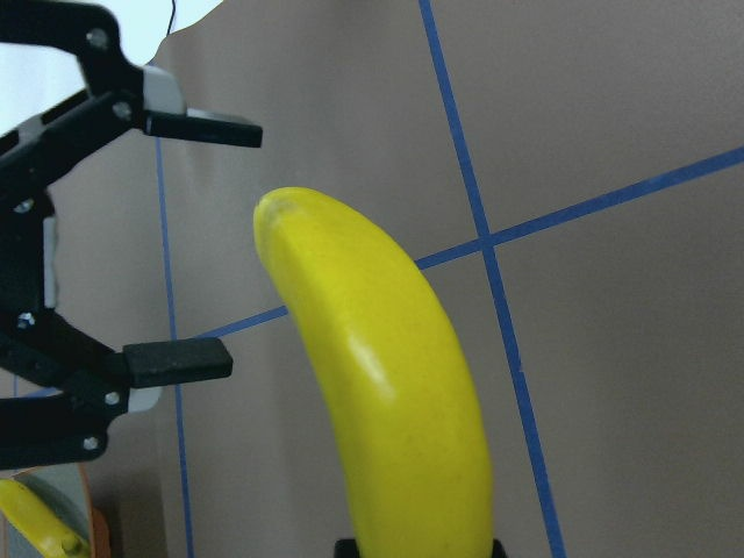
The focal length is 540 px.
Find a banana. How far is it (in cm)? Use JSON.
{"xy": [380, 342], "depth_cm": 12.8}
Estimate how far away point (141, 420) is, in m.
0.655
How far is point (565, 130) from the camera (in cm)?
40.6
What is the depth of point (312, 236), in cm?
15.8
